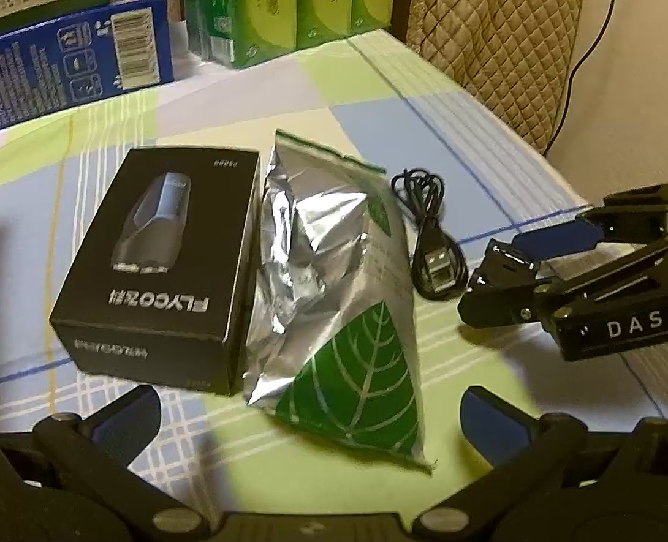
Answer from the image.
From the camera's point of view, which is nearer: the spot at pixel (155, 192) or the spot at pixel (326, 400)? The spot at pixel (326, 400)
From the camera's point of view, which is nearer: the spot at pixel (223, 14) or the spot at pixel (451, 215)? The spot at pixel (451, 215)
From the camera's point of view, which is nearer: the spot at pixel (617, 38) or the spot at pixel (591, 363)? The spot at pixel (591, 363)
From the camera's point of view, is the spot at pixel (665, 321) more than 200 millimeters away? No
